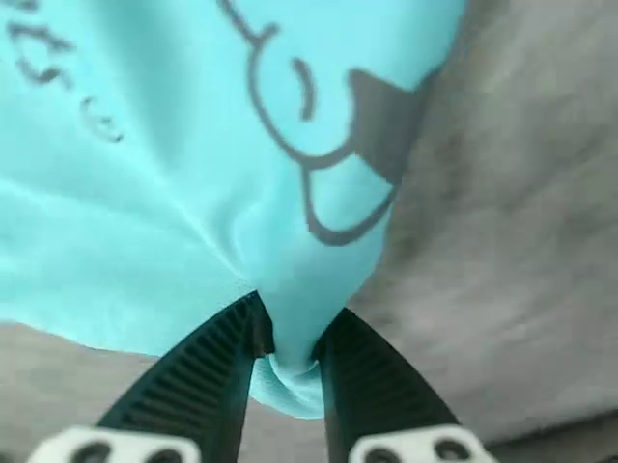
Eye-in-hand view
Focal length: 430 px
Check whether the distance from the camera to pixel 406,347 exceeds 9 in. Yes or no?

no

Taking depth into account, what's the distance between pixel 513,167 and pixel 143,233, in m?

Approximately 0.116 m.

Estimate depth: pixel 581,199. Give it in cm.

Roughly 13.4 cm from the viewpoint.

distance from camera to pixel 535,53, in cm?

11.6 cm, roughly.

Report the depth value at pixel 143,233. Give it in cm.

Close to 13.9 cm.

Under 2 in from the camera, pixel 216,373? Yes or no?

no

